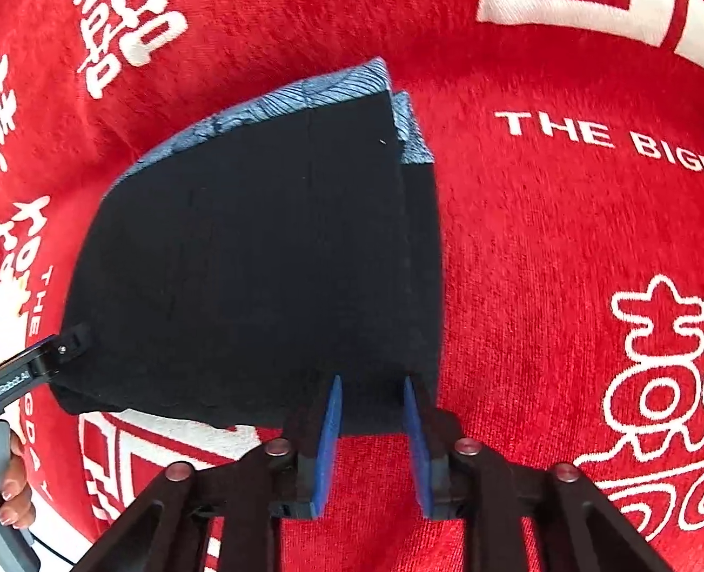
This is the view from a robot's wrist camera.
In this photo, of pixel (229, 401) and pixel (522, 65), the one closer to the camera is pixel (229, 401).
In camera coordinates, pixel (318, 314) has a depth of 5.4 inches.
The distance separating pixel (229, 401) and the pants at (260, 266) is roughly 2.5 inches.
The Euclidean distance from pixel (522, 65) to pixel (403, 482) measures 11.6 inches.
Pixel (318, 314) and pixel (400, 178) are 2.8 inches apart.
